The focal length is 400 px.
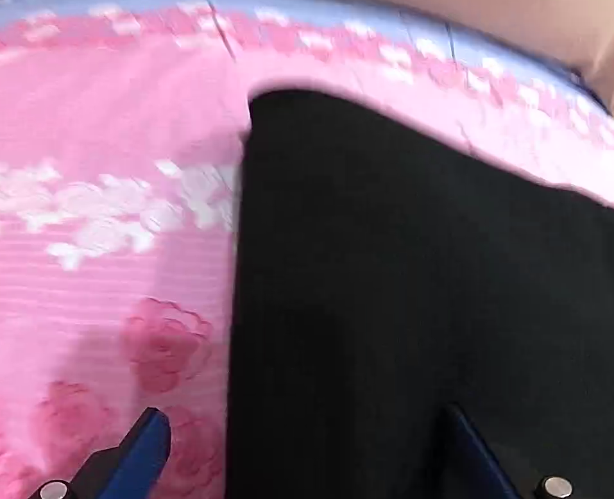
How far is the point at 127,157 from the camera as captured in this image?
0.204m

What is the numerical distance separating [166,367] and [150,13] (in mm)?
398

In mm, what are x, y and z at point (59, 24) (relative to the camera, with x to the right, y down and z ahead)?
(-269, -262, 325)

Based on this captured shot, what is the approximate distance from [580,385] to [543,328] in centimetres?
3.2

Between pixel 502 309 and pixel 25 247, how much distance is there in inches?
8.54

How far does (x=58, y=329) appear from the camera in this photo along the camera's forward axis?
13.6 cm

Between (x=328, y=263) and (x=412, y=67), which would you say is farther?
(x=412, y=67)

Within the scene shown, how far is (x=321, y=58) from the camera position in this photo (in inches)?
13.29

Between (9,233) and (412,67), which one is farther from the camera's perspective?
(412,67)

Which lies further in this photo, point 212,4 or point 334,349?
point 212,4

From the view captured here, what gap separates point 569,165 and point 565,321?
273 mm

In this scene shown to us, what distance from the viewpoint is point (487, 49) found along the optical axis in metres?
0.485

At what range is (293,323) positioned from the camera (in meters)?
0.138

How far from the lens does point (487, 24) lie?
453 millimetres

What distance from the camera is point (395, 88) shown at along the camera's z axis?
12.99 inches

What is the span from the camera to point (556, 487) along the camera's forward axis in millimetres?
61

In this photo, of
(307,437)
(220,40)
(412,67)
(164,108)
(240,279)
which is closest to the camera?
(307,437)

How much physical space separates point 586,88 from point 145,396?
2.527 ft

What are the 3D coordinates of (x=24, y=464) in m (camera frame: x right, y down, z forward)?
(-0.102, 0.073, 0.099)

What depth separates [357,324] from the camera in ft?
0.438

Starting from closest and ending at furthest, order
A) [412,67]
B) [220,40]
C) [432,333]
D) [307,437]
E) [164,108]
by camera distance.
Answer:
[307,437] → [432,333] → [164,108] → [220,40] → [412,67]

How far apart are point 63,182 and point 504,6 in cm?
53.2

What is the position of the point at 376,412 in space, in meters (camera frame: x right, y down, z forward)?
(0.023, 0.051, 0.117)
